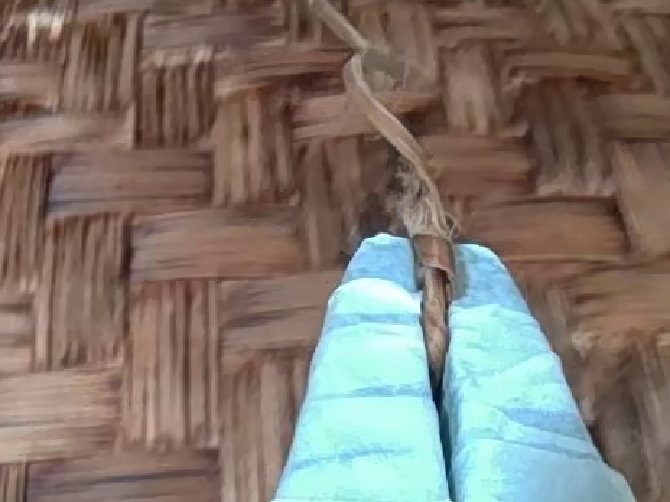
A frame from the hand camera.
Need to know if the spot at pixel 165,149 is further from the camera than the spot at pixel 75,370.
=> Yes
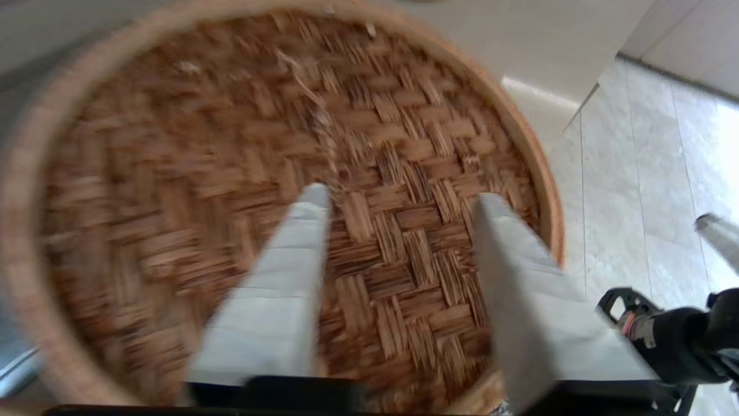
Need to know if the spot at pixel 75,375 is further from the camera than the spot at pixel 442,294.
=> No
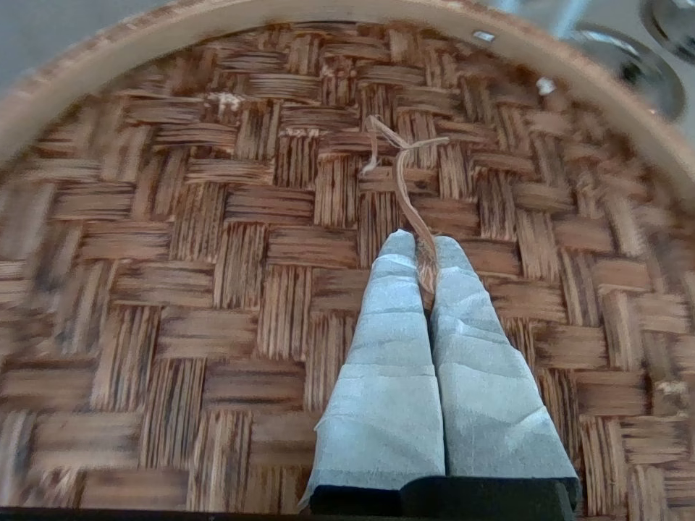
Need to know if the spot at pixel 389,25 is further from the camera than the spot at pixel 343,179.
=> Yes
